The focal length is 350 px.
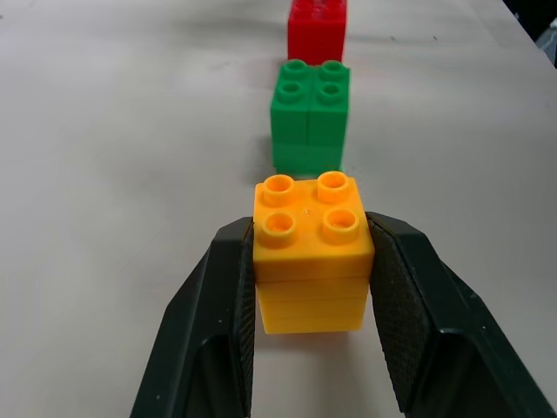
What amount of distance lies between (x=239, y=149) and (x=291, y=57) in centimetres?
5.9

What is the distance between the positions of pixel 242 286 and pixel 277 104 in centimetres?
7.6

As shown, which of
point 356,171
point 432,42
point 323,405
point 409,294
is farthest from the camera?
point 432,42

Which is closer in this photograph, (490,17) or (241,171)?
(241,171)

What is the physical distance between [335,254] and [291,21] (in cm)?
13.7

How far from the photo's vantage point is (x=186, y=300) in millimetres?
67

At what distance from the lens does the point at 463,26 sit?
0.786ft

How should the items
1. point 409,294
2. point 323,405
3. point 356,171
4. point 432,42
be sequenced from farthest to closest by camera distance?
point 432,42 → point 356,171 → point 323,405 → point 409,294

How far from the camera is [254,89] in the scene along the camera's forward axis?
19.7 cm

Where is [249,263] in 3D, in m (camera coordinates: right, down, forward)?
(-0.007, 0.012, 0.079)

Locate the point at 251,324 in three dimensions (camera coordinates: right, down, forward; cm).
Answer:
(-0.6, 2.5, 7.5)

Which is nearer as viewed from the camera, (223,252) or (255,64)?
(223,252)

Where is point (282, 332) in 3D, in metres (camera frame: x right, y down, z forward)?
(0.001, 0.035, 0.097)

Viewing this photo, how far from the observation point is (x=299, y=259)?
83mm

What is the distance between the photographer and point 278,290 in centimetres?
9.3

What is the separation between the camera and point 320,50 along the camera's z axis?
0.178m

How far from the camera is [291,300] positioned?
9.6cm

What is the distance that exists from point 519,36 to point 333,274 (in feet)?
0.805

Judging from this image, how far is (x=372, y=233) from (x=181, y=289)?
0.156 ft

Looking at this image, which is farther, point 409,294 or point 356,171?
point 356,171

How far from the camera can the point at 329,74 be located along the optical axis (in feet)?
0.431

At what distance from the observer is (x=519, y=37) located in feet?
0.748

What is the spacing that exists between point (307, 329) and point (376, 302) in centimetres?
2.4
